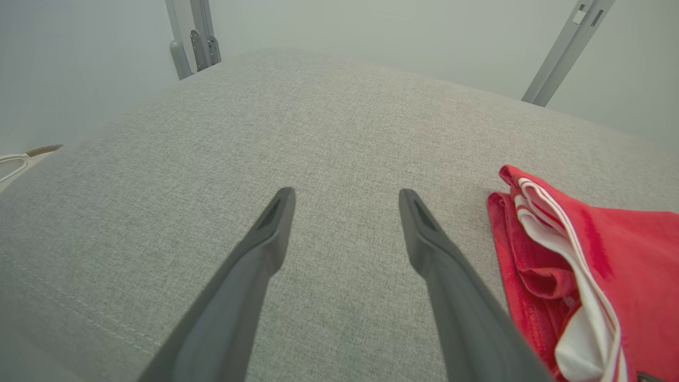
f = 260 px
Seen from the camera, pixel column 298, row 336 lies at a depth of 15.0 centimeters.
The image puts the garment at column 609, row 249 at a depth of 15.7 centimeters.
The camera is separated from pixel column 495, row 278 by 17.6 centimeters.
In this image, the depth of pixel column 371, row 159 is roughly 24.7 centimeters.
